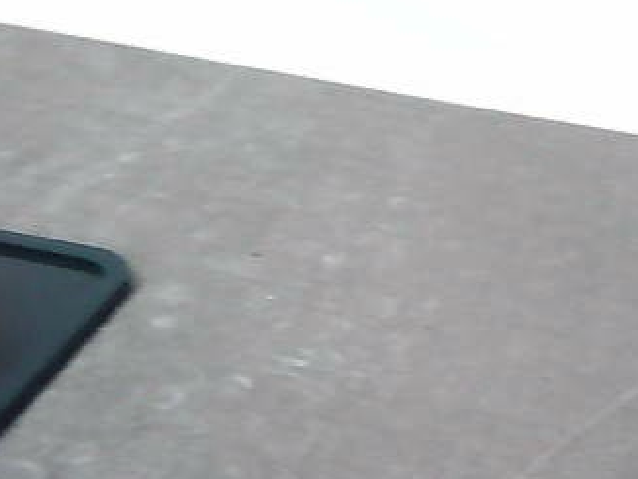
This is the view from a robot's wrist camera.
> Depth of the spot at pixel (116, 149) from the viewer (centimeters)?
58.6 cm, roughly.
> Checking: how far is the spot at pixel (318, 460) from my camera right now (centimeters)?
It's about 34.0 cm away.
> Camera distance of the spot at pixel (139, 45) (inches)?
30.3 in or so.
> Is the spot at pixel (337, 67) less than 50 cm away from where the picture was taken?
No.
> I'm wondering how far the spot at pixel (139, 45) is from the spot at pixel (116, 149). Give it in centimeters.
20.9 cm or so.
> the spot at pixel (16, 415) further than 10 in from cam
Yes.
